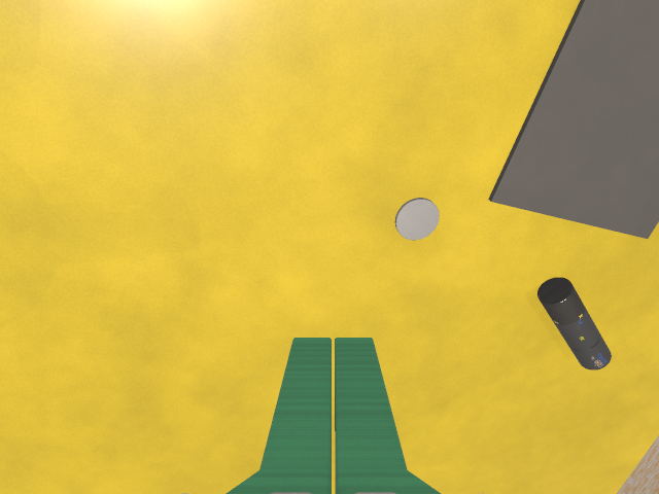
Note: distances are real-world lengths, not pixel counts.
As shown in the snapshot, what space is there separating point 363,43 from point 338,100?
0.02 m

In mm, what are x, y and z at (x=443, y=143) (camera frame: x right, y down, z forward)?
(51, -46, 219)

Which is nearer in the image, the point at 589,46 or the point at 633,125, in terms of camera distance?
the point at 589,46

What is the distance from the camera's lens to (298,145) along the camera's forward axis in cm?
20.7

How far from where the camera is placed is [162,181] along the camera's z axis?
0.20m

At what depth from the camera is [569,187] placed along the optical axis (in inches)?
9.44

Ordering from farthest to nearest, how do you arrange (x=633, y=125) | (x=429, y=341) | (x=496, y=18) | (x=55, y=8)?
(x=429, y=341) → (x=633, y=125) → (x=496, y=18) → (x=55, y=8)

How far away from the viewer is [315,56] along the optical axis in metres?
0.19

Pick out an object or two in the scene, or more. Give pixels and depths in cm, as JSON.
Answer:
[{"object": "battery", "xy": [574, 323], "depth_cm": 26.3}, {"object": "tile", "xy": [594, 125], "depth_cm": 22.6}, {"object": "coin", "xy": [417, 218], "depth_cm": 23.3}]

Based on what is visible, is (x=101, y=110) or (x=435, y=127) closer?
(x=101, y=110)

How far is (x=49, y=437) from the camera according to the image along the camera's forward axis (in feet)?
0.83

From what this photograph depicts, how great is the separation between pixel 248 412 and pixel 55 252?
5.15 inches

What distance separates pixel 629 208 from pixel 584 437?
180 millimetres

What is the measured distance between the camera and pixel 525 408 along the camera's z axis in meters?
0.32

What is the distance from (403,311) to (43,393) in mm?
184

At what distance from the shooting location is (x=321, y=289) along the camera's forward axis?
0.24 metres

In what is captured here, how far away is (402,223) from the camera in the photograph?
0.762 ft

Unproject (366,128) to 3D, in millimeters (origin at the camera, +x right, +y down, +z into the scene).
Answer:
(16, -51, 209)
